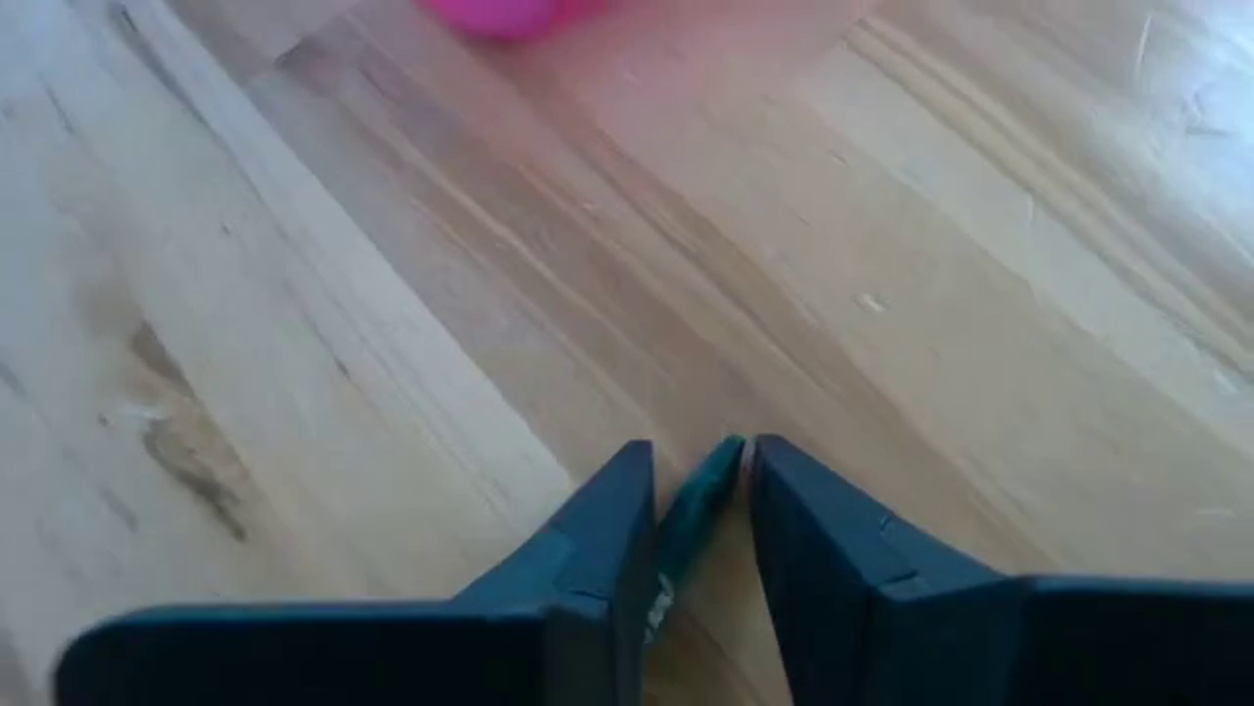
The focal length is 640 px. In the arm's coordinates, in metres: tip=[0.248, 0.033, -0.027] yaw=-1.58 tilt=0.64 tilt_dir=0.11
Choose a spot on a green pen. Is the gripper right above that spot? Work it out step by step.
Green pen: pixel (696, 504)
Where the gripper would land: (699, 464)
Error right in the image ~ 0.000 m
Error up in the image ~ -0.008 m
Image right, in the arm's axes = (cos(yaw), sin(yaw)) = (cos(-1.58), sin(-1.58)) = (-0.009, -1.000)
Image up, in the arm's axes = (-sin(yaw), cos(yaw)) = (1.000, -0.009)
Move = error right * image right + error up * image up = 0.000 * (-0.009, -1.000) + (-0.008) * (1.000, -0.009) = (-0.008, 0.000) m
Target = tip + move = (0.248, 0.033) + (-0.008, 0.000) = (0.240, 0.033) m
Distance to move = sqrt((-0.008)**2 + 0.000**2) = 0.008 m
Lined up (within 0.02 m)? 0.008 < 0.02, so yes
